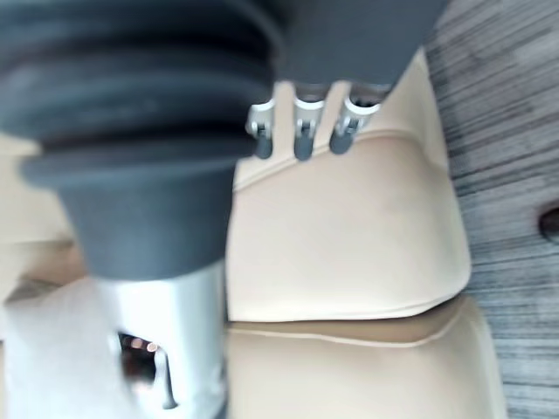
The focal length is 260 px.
the spot at 182,402 distance from viewpoint (centimeters): 5.5
foreground pick, the spot at 401,57 vs the spot at 388,189: spot at 401,57
which farther the spot at 245,182 vs the spot at 212,168: spot at 245,182
camera-nearest of the spot at 53,67 and the spot at 358,36: spot at 53,67
d(the spot at 388,189, the spot at 401,57) (centimeters): 20.6
